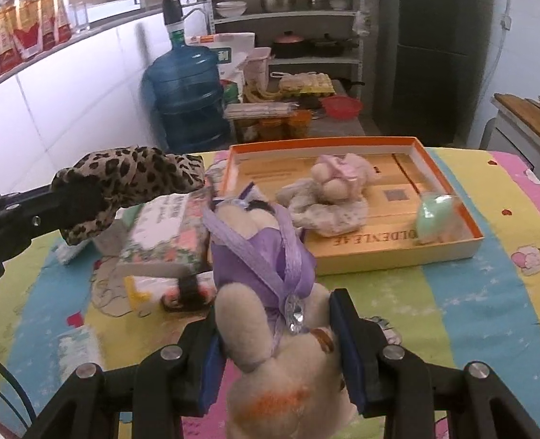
<question>Depth check: is the surface at (373, 102) in front of the surface at (334, 202) from the camera's point of view?
A) Yes B) No</question>
<answer>B</answer>
<question>Compute the depth of the surface at (394, 306) in camera coordinates.
A) 14 cm B) 4 cm C) 26 cm D) 8 cm</question>
<answer>C</answer>
<question>Does the camera see the surface at (242, 309) from a shorter distance than the surface at (304, 130)?
A) Yes B) No</question>
<answer>A</answer>
<question>is the camera less than 100 cm away from the surface at (353, 79)
A) Yes B) No</question>
<answer>B</answer>
<question>Depth of the surface at (449, 297) from the viewer?
A) 14 cm B) 46 cm C) 25 cm D) 83 cm</question>
<answer>C</answer>
<question>How far is the surface at (334, 202) from the surface at (373, 102)?
A) 1097 cm B) 214 cm C) 636 cm D) 369 cm</question>
<answer>B</answer>
<question>How far does the surface at (304, 130) sit from the surface at (449, 297)?
A) 50 cm B) 88 cm</question>
<answer>B</answer>
